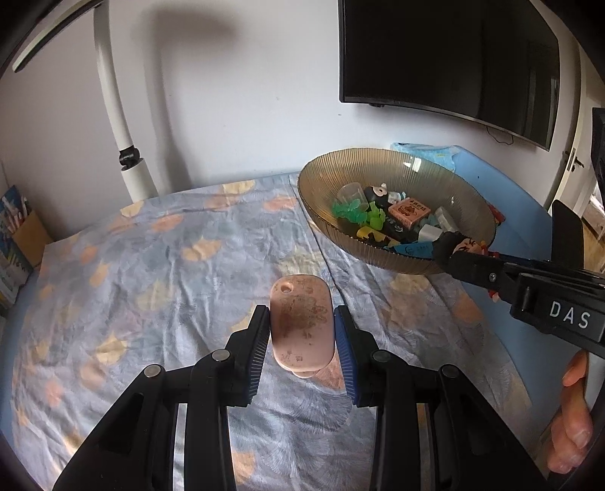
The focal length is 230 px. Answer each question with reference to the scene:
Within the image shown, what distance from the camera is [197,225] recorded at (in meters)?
0.323

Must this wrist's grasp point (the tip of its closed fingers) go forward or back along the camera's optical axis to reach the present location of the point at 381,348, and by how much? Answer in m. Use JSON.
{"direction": "forward", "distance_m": 0.063}

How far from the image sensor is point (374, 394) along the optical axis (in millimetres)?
62

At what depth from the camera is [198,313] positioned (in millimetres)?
226

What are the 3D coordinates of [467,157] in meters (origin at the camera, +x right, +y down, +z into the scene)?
(0.377, -0.211, 0.387)

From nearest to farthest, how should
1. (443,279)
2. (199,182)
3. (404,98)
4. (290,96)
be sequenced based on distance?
(443,279)
(404,98)
(290,96)
(199,182)

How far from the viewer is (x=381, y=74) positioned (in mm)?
251

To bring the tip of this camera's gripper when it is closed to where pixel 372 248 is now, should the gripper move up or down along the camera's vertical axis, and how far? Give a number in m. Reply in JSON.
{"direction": "up", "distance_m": 0.038}

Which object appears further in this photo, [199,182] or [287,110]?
[199,182]

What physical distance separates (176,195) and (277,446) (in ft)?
1.189

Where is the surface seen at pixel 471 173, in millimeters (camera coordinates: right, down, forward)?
(383, -174, 390)

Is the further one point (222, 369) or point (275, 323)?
point (275, 323)

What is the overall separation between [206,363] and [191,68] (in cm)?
41.3

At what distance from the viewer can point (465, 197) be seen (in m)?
0.274

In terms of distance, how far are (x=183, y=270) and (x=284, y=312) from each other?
0.210m

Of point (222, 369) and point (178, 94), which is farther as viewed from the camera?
point (178, 94)

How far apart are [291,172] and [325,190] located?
0.119 m

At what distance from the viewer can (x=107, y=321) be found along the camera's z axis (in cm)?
20.9

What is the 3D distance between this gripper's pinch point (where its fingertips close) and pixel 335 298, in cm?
10.9

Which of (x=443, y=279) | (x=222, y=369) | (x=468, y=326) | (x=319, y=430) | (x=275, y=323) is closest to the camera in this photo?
(x=222, y=369)

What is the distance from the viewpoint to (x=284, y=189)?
386 millimetres

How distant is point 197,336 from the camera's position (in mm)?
207

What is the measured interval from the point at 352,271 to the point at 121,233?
1.193 ft

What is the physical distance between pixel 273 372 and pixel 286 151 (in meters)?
0.376

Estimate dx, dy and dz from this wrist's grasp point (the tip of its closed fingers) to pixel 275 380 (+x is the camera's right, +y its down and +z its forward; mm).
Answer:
(-20, 76, 45)

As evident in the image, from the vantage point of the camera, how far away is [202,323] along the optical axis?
0.218 meters

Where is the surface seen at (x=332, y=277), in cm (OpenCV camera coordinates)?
(3.7, 2.9, 25.6)
